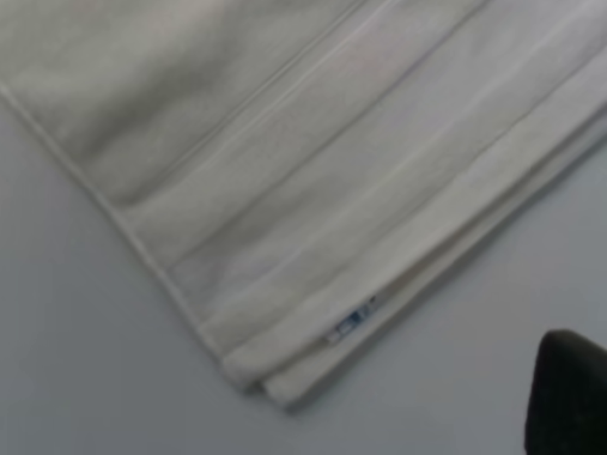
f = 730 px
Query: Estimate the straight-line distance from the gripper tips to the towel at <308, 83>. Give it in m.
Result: Distance is 0.229 metres.
